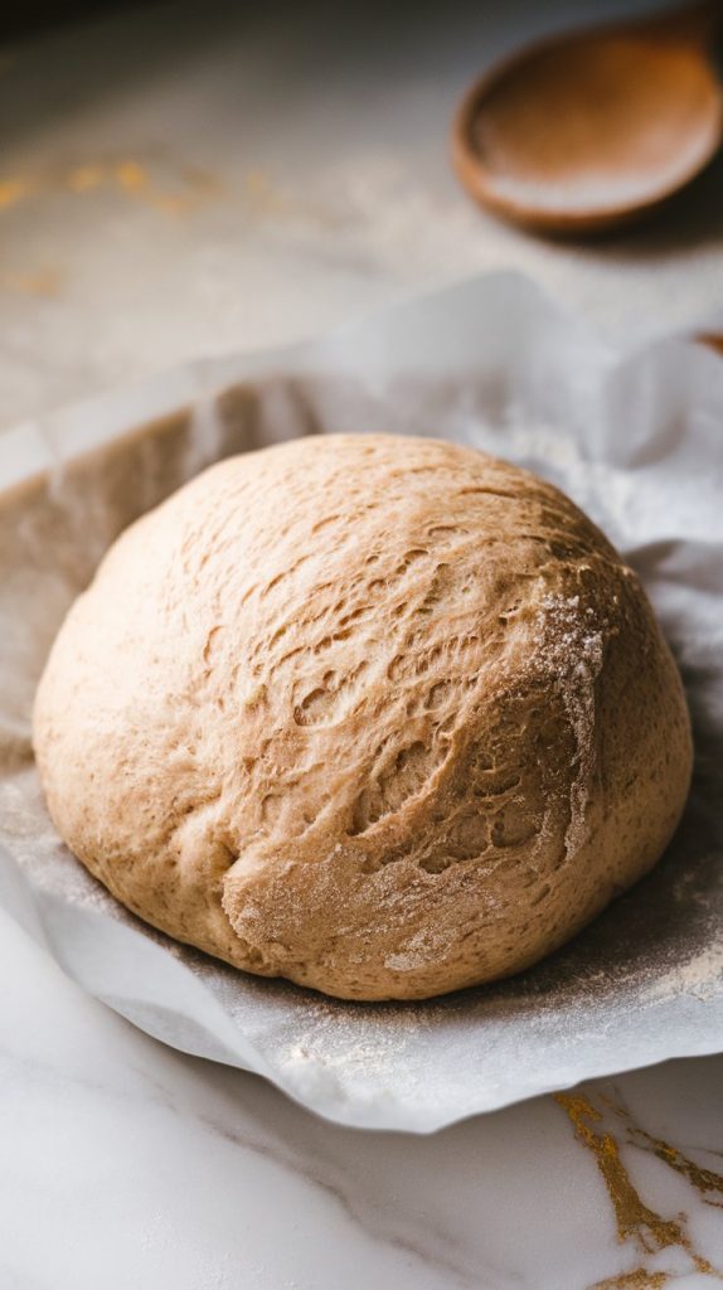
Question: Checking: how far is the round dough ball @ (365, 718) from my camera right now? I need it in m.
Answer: 0.525

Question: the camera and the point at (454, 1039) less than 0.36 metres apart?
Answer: no

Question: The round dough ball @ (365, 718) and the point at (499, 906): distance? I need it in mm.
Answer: 64

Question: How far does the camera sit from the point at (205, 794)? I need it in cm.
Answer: 54.0

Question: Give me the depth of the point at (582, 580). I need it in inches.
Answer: 21.9

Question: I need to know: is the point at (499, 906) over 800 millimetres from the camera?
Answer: no

